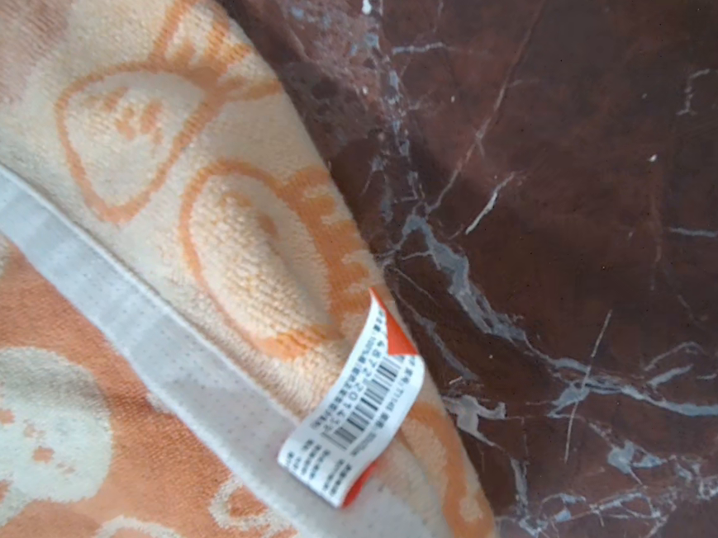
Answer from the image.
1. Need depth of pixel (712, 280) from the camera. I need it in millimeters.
About 141 mm.
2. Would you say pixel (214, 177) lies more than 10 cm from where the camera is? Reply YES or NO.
YES
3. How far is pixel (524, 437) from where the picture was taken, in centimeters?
Maybe 15.8 cm.
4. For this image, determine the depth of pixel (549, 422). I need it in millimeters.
Estimated at 156 mm.
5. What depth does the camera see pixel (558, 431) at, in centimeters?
Pixel (558, 431) sits about 15.5 cm away.
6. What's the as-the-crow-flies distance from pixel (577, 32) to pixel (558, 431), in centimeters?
I get 10.5 cm.
